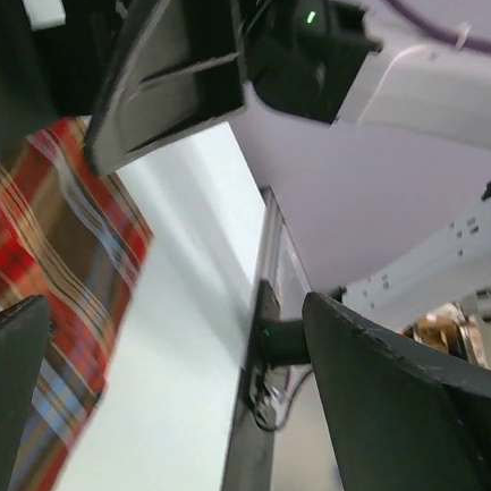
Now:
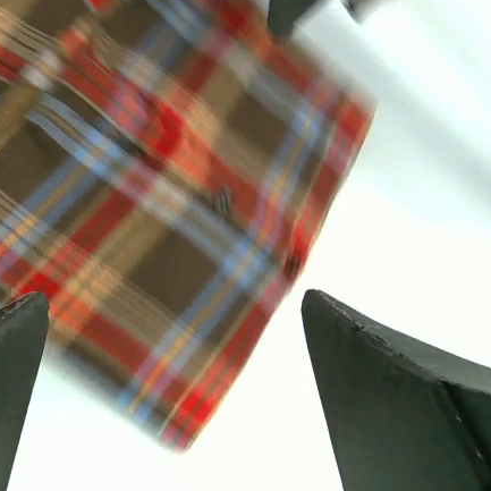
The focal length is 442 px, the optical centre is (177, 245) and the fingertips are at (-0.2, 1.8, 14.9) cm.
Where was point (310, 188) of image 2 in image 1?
[113, 310]
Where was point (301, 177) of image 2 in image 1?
[107, 295]
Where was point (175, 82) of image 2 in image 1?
[12, 185]
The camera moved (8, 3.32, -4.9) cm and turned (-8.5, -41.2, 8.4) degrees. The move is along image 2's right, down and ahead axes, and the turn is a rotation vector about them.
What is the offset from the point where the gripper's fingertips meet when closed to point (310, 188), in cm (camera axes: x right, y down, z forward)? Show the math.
In image 1: (113, 310)
Lens distortion: small
Corrected for the turn = (113, 310) rotated by (8.5, 41.2, -8.4) degrees = (469, 230)
Shift in x = 469 - 310 = 159 px
Pixels from centre = 469 - 177 = 292 px
Depth = (focal length * move right - pixels from centre * move ahead) / shift = (442 * 8 - 292 * (-4.9)) / 159 = (3536 - (-1430.8)) / 159 = 4966.8 / 159 = 31.2 cm
Right of the camera = (x - centre x) * depth / focal length = (310 - 177) * 31.2 / 442 = 9.4 cm
Down from the camera = (y - centre y) * depth / focal length = (188 - 245) * 31.2 / 442 = -4.0 cm
From the fingertips = (right, down, depth) - fingertips = (9.4, -4.0, 31.2) - (-0.2, 1.8, 14.9) = (9.6, -5.8, 16.3) cm
Between the fingers? no
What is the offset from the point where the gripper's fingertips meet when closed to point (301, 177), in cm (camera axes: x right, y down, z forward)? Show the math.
In image 1: (107, 295)
Lens distortion: small
Corrected for the turn = (107, 295) rotated by (8.5, 41.2, -8.4) degrees = (459, 213)
Shift in x = 459 - 301 = 158 px
Pixels from centre = 459 - 177 = 282 px
Depth = (focal length * move right - pixels from centre * move ahead) / shift = (442 * 8 - 282 * (-4.9)) / 158 = (3536 - (-1381.8)) / 158 = 4917.8 / 158 = 31.1 cm
Right of the camera = (x - centre x) * depth / focal length = (301 - 177) * 31.1 / 442 = 8.7 cm
Down from the camera = (y - centre y) * depth / focal length = (177 - 245) * 31.1 / 442 = -4.8 cm
From the fingertips = (right, down, depth) - fingertips = (8.7, -4.8, 31.1) - (-0.2, 1.8, 14.9) = (8.9, -6.6, 16.2) cm
Between the fingers? no
